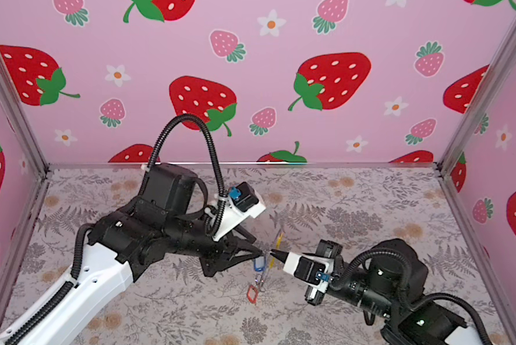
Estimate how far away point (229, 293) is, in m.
0.98
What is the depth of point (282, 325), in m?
0.93
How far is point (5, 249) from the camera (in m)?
1.10
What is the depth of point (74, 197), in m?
1.18
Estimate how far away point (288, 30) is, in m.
0.97
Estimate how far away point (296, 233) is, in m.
1.10
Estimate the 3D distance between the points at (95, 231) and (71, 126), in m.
0.73
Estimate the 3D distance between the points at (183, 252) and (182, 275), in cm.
39.9
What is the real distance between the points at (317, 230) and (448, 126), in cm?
47.8
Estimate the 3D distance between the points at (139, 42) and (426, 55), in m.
0.68
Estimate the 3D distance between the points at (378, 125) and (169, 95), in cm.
58.1
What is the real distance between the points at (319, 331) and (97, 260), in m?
0.59
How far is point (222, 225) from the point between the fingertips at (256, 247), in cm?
13.1
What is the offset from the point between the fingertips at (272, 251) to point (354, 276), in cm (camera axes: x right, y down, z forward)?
11.2, 3.0, -7.9
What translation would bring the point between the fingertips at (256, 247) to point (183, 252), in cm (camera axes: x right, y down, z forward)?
-11.5, 0.0, -8.4
